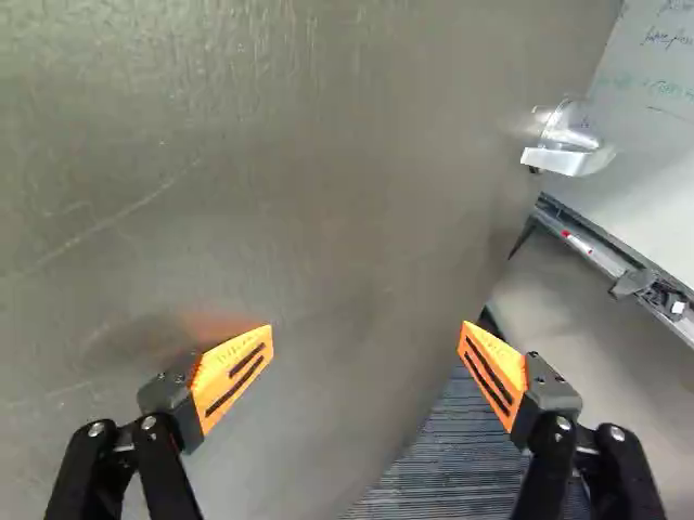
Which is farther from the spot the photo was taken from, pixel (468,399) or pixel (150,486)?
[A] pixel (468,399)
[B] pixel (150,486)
[A] pixel (468,399)
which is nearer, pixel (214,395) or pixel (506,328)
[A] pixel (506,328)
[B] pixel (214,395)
[B] pixel (214,395)
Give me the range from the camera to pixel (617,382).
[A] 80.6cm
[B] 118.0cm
[A] 80.6cm
